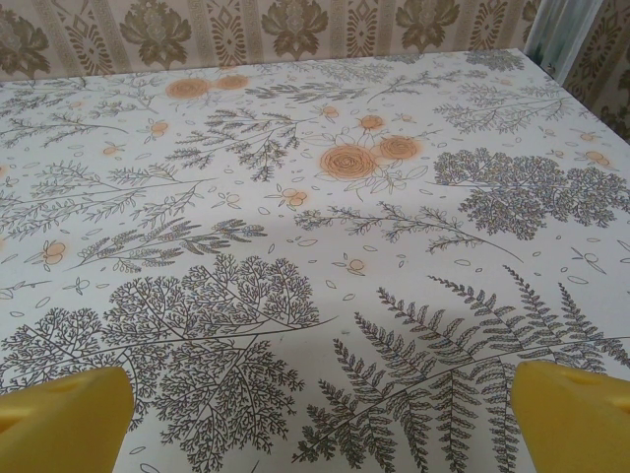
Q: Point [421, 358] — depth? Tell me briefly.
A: Roughly 0.176 m.
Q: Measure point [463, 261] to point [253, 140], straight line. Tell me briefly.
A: Around 0.178 m, point to point.
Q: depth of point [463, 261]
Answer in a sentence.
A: It's roughly 0.214 m from the lens.
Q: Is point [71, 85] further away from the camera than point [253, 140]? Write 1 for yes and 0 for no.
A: 1
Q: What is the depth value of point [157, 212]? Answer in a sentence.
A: Its depth is about 0.243 m.
